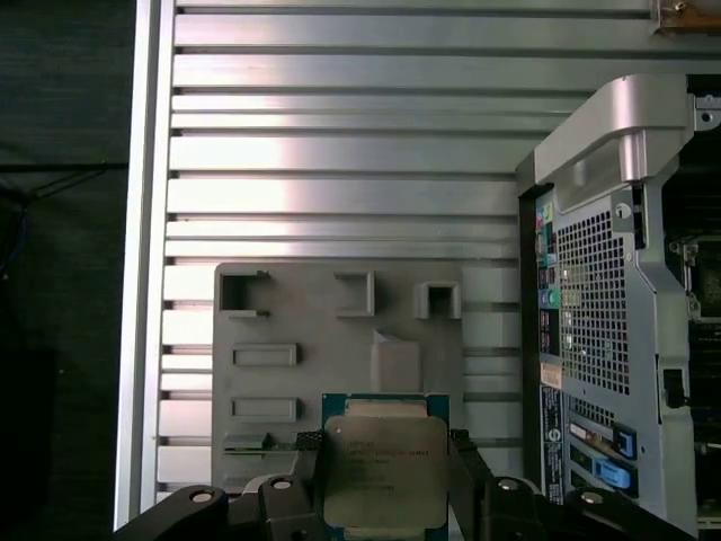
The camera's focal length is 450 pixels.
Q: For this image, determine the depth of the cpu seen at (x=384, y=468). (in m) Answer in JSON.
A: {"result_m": 0.15}
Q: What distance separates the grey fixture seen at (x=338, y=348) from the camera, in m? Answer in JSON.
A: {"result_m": 0.39}
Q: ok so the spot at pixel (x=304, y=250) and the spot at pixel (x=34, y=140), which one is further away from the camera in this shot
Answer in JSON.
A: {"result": "spot at pixel (x=34, y=140)"}
